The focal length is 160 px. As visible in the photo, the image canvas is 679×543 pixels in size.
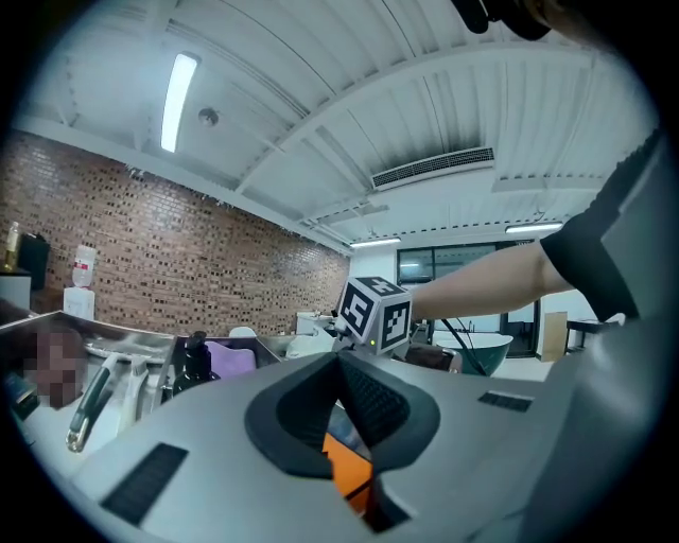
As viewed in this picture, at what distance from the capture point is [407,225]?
4.386 m

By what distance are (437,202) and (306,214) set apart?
3.150m

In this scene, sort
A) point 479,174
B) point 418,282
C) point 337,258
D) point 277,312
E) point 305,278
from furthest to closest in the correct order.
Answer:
point 337,258, point 418,282, point 305,278, point 277,312, point 479,174

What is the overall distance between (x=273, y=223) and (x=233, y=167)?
152.9cm

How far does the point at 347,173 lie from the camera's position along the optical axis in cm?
254.2

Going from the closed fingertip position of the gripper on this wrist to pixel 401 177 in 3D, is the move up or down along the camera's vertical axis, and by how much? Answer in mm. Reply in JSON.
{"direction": "up", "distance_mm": 1425}

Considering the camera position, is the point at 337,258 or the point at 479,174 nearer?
the point at 479,174

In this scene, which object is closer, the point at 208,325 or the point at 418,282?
the point at 208,325

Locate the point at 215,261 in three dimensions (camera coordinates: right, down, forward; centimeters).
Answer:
(-240.9, -14.5, 251.6)

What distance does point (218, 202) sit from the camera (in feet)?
8.212

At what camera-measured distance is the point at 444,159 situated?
1.678 meters

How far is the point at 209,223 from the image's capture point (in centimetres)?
240.1

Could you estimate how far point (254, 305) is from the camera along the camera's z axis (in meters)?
3.142

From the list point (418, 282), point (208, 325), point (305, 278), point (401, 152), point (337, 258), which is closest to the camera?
point (401, 152)

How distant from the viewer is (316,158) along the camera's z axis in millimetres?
2290

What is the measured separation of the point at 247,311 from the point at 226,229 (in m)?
1.730

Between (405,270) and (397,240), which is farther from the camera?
(405,270)

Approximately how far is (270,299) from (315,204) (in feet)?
8.268

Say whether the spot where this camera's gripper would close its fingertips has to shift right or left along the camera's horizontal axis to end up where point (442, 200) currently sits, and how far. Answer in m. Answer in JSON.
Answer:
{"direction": "right", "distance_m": 1.830}

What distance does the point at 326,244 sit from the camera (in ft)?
16.732

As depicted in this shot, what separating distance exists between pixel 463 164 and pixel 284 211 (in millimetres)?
3863

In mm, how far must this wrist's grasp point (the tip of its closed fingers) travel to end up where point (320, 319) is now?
4020

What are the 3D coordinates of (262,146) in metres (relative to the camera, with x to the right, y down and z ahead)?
(-1.308, -1.959, 2.013)

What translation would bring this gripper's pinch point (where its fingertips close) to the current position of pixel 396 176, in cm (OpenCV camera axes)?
(76.9, -144.8, 202.9)

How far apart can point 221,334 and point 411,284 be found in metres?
5.537

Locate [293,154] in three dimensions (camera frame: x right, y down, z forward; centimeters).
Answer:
(-82.7, -186.3, 218.9)

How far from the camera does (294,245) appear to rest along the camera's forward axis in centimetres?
413.5
